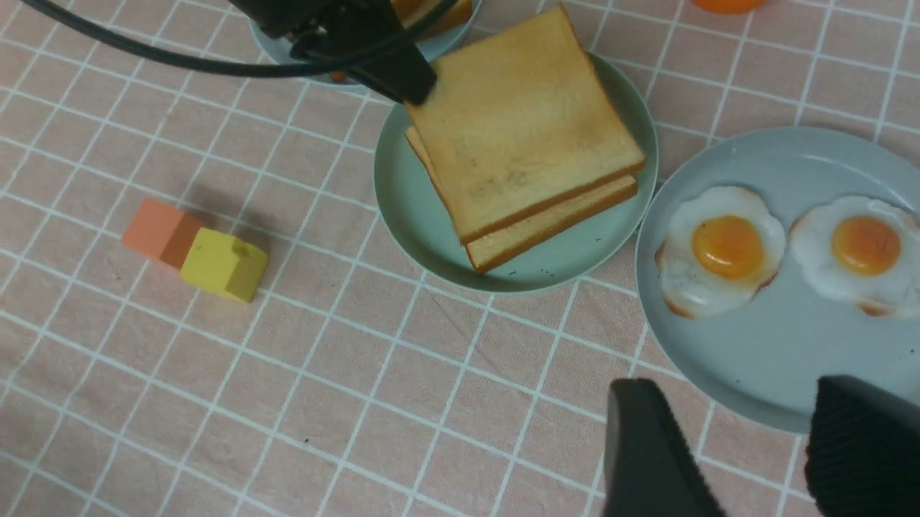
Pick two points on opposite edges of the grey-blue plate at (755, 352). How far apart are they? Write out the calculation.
Physical span ≈ 18.3 cm
Edge pixels: (777, 128), (777, 429)
Span in pixels = 429 - 128 = 301 px
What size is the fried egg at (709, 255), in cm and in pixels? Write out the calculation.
Physical span ≈ 8.1 cm
Edge pixels: (660, 281), (777, 220)
Span in pixels = sqrt((777 - 660)^2 + (281 - 220)^2) = 132 px
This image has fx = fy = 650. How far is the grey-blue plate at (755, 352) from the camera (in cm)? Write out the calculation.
Distance = focal length * physical span / span in pixels = 650 * 18.3 / 301 = 39.5 cm
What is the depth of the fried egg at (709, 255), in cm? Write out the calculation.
Distance = focal length * physical span / span in pixels = 650 * 8.1 / 132 = 39.9 cm
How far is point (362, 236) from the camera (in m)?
0.45
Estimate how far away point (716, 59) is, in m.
0.45
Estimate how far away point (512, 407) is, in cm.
39.3
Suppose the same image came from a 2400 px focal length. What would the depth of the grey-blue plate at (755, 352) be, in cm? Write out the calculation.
Distance = focal length * physical span / span in pixels = 2400 * 18.3 / 301 = 145.9 cm
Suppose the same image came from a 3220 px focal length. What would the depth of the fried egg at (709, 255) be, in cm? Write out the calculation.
Distance = focal length * physical span / span in pixels = 3220 * 8.1 / 132 = 197.6 cm
